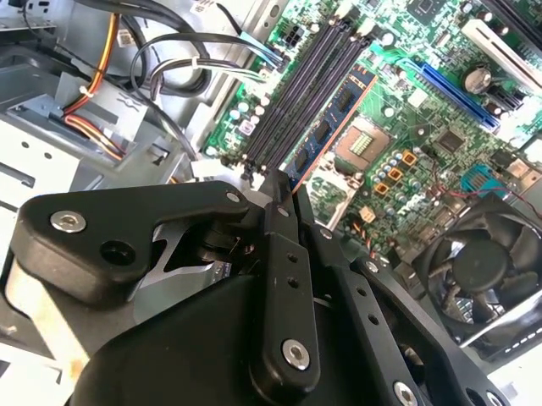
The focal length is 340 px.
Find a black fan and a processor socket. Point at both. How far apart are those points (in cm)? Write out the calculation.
Black fan: pixel (483, 271), depth ≈ 24.6 cm
Processor socket: pixel (360, 139), depth ≈ 30.0 cm
Offset in the image plane ≈ 13.2 cm
Depth offset = 30.0 − 24.6 = 5.4 cm
Distance = √(offset in the image plane² + depth offset²) = √(13.2² + 5.4²) = 14.3 cm
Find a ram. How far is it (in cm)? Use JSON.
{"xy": [332, 114], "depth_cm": 15.7}
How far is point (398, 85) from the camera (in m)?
0.276
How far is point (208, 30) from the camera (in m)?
0.262
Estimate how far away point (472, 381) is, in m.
0.080
